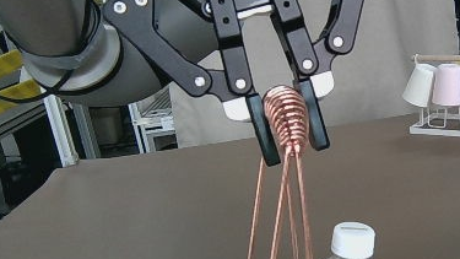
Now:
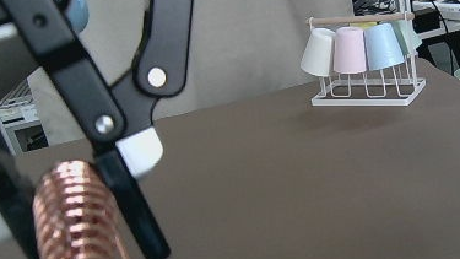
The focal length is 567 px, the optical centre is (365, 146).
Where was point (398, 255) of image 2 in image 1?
out of view
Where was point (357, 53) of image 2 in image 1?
[455, 87]
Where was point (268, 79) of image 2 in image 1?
[373, 112]
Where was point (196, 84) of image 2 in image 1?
hidden
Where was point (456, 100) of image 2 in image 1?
out of view
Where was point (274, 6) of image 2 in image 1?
[386, 47]
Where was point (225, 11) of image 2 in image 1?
hidden
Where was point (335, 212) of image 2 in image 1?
[418, 218]
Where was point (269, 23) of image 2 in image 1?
[380, 62]
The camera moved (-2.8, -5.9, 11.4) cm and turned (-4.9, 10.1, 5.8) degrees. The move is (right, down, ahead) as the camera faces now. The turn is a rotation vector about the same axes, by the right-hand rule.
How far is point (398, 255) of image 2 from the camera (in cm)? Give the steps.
Match in image 1: out of view, so can't triangulate
Estimated depth ≈ 69.8 cm
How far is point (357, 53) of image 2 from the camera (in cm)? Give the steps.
Match in image 1: (455, 87)
Lens distortion: small
Corrected for the turn = (455, 87) rotated by (4.9, -10.1, -5.8) degrees = (346, 35)
Disparity in y = 35 − 53 = -18 px
Pixels from centre = 35 − 146 = -111 px
Depth = (focal length × move down − pixels from centre × move ahead) ÷ disparity = (567 × (-5.9) − (-111) × 11.4) ÷ (-18) = (-3345.3 − (-1265.4)) ÷ (-18) = -2079.9 ÷ (-18) = 115.6 cm
